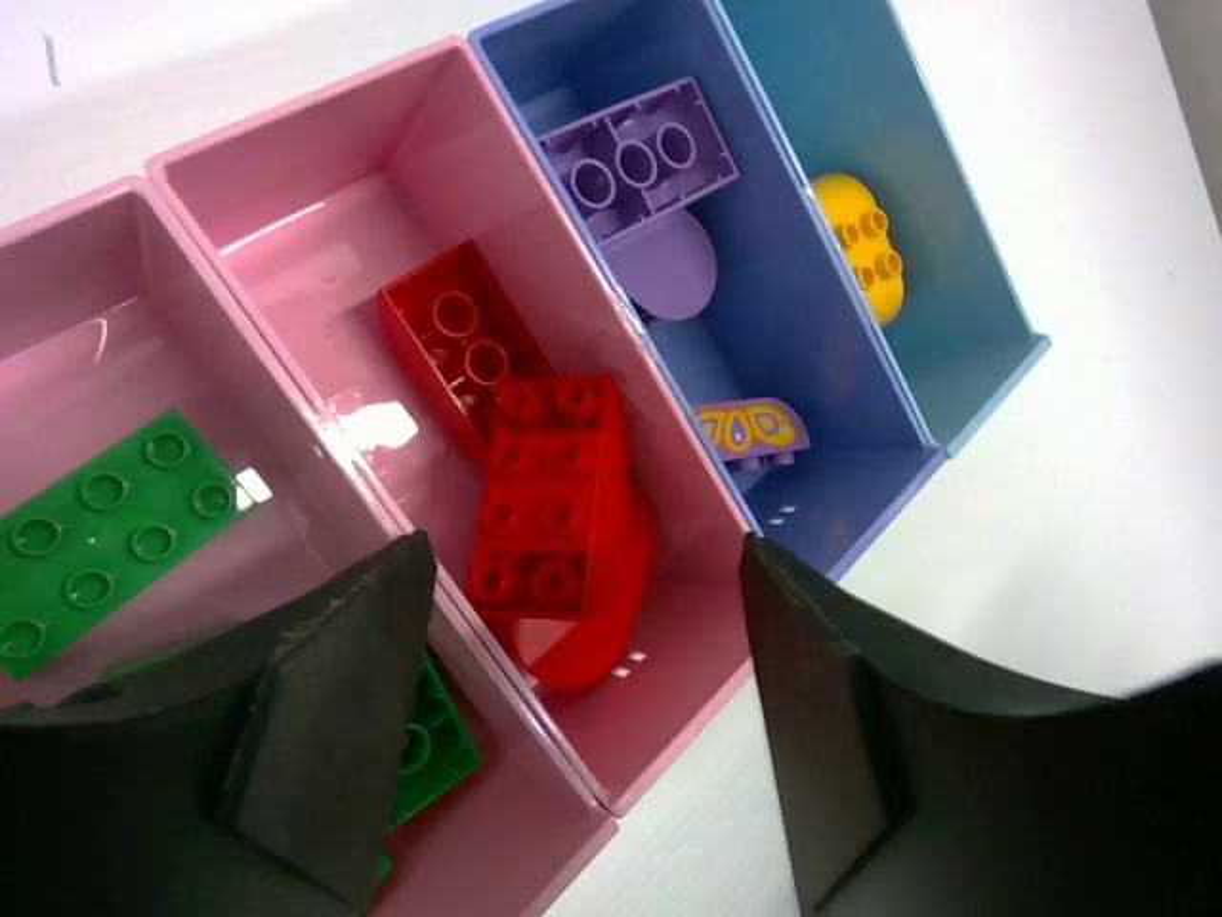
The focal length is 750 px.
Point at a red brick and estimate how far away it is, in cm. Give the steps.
Location: (554, 507)
Opposite edges: (538, 616), (573, 378)
Size in pixels = sqrt((573 - 538)^2 + (616 - 378)^2) = 241 px
True size ≈ 6.1 cm
Depth = focal length * true size / size in pixels = 750 * 6.1 / 241 = 19.0 cm
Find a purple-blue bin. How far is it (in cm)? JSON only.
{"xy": [852, 392], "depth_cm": 24.4}
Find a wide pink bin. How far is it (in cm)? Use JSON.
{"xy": [77, 316], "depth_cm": 17.6}
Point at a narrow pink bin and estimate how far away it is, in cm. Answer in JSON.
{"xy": [306, 201], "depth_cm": 20.7}
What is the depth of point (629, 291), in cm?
22.4
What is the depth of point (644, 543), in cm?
22.1
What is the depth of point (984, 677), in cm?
7.6
